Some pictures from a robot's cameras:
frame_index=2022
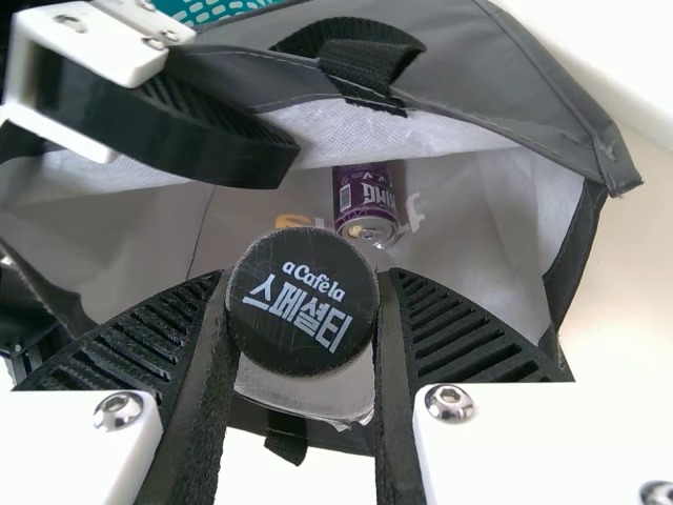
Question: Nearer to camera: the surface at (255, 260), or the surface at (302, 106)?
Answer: The surface at (255, 260)

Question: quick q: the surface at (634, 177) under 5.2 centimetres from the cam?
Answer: No

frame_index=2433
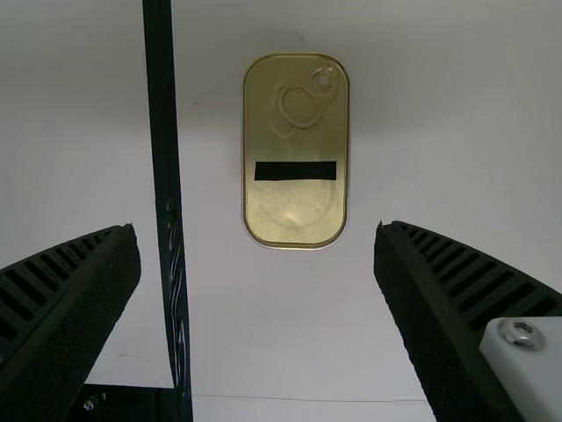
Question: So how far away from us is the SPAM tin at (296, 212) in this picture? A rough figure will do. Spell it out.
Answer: Eighteen centimetres

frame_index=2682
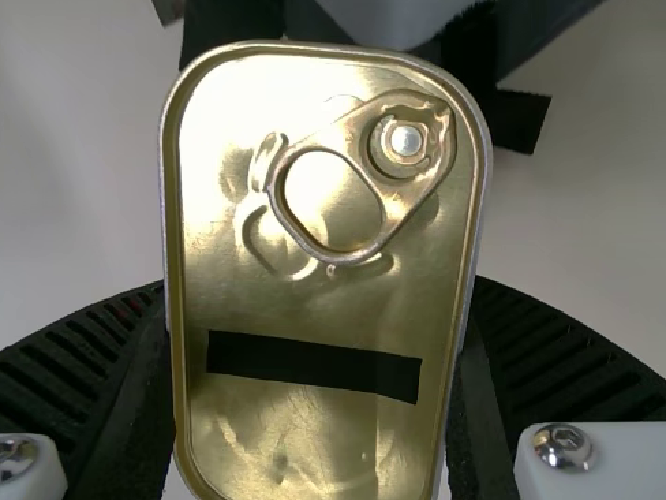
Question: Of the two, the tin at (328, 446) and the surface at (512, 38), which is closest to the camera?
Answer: The tin at (328, 446)

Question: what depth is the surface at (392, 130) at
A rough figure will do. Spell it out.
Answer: Nine centimetres

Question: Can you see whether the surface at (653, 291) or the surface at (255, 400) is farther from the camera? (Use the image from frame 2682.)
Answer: The surface at (653, 291)

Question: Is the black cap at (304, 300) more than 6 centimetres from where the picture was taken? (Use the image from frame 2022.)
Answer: Yes

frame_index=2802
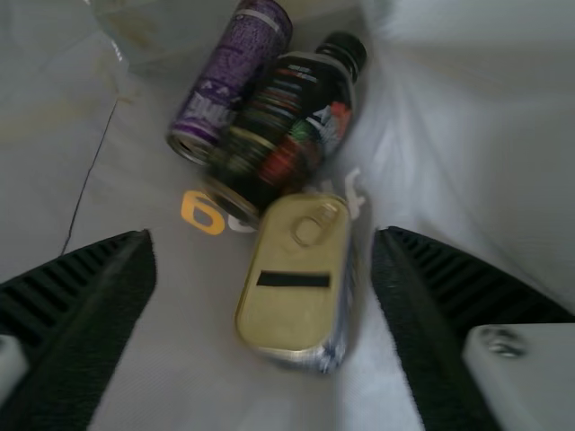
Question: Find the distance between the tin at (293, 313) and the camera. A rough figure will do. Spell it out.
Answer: Twenty centimetres

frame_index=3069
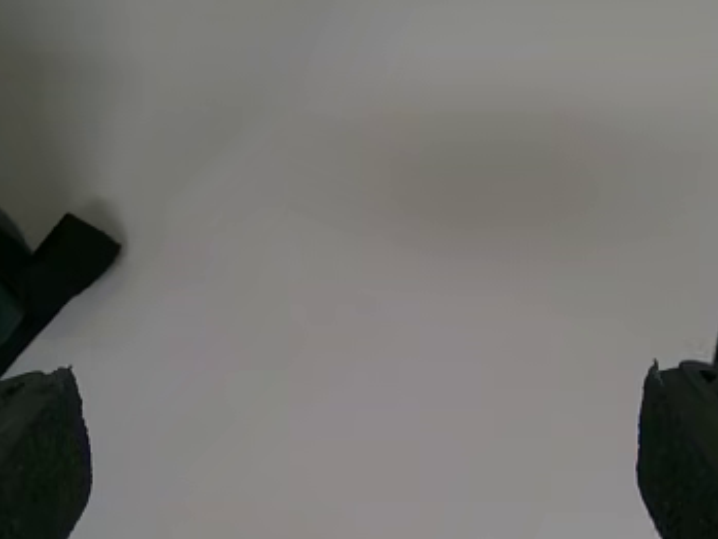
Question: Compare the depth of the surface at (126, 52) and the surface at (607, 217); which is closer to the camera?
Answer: The surface at (607, 217)

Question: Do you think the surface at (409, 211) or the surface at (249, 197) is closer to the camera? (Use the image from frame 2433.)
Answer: The surface at (249, 197)

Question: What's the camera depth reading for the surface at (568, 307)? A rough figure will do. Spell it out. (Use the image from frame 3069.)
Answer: Thirty centimetres

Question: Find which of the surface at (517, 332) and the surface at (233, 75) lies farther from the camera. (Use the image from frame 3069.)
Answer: The surface at (233, 75)

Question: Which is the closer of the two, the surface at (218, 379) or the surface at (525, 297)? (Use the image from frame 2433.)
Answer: The surface at (525, 297)

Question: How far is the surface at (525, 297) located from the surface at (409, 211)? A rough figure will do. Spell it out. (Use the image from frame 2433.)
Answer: Sixteen centimetres

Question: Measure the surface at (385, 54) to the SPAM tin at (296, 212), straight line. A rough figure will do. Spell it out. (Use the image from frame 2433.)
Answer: Twelve centimetres

